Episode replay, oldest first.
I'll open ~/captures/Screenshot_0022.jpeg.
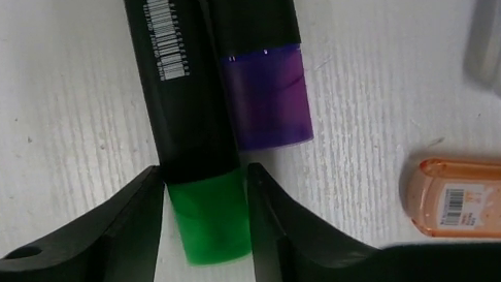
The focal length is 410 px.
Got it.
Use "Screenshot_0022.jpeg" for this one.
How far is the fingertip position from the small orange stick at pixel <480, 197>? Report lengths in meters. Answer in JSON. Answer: {"result_m": 0.093}
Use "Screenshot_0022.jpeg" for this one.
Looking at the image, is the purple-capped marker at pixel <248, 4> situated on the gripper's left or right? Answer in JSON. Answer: {"result": "right"}
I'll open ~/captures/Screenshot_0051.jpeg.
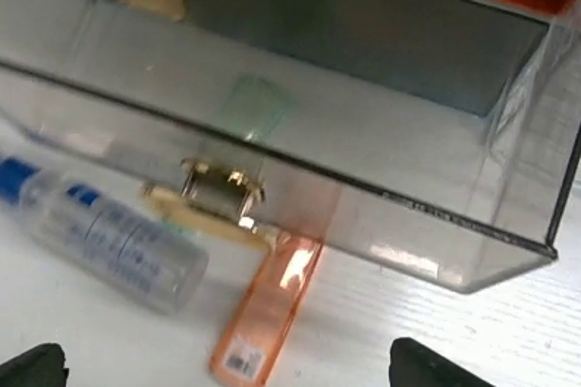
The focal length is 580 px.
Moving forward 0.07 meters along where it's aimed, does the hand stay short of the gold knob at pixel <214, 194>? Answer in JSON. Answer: {"result": false}
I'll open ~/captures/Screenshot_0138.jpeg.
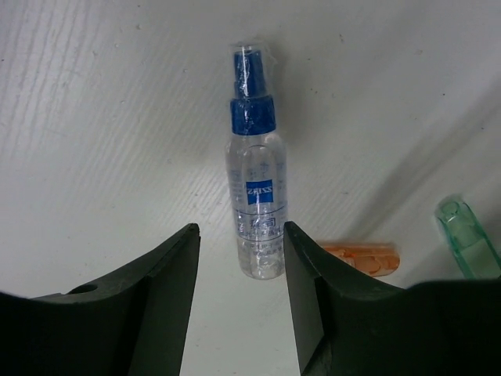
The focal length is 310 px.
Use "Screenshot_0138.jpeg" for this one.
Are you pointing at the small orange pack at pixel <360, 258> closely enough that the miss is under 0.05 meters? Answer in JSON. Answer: {"result": false}
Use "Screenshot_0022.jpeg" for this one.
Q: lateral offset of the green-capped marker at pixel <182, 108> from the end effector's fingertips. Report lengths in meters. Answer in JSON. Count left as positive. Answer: {"left_m": 0.007}
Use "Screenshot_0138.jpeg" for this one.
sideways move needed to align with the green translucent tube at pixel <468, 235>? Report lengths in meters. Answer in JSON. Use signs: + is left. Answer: {"left_m": -0.157}
